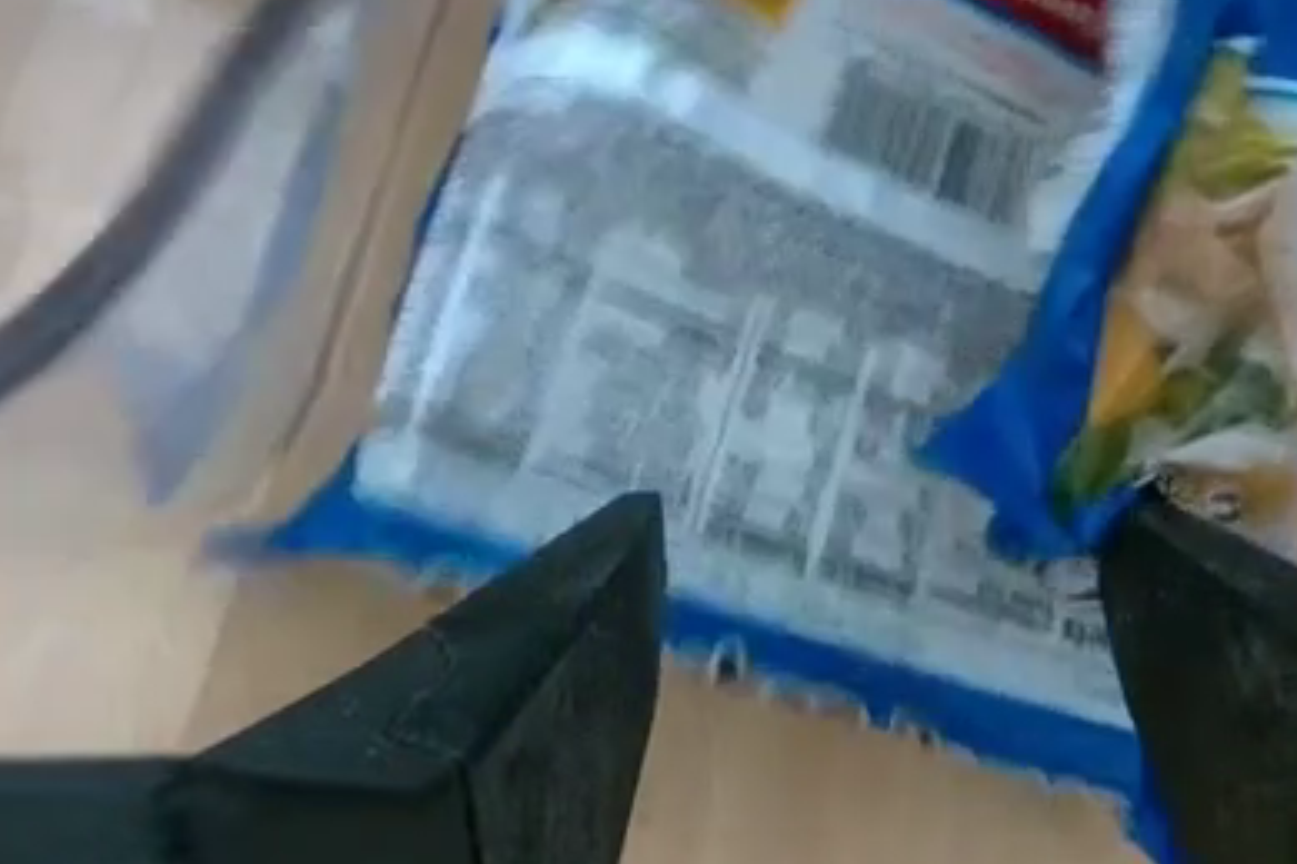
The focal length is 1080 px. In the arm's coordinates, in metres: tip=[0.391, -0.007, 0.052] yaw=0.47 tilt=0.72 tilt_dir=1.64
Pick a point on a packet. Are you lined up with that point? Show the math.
Packet: pixel (725, 275)
Going straight down, the gripper lands at: (815, 585)
Gap right in the image ~ -0.013 m
Gap up in the image ~ 0.037 m
Image right, in the arm's axes = (cos(yaw), sin(yaw)) = (cos(0.47), sin(0.47)) = (0.892, 0.453)
Image up, in the arm's axes = (-sin(yaw), cos(yaw)) = (-0.453, 0.892)
Move = gap right * image right + gap up * image up = -0.013 * (0.892, 0.453) + 0.037 * (-0.453, 0.892) = (-0.028, 0.027) m
Goal = tip + move = (0.391, -0.007) + (-0.028, 0.027) = (0.363, 0.020) m
Distance to move = sqrt((-0.028)**2 + 0.027**2) = 0.039 m
Lined up (within 0.02 m)? 0.039 >= 0.02, so no
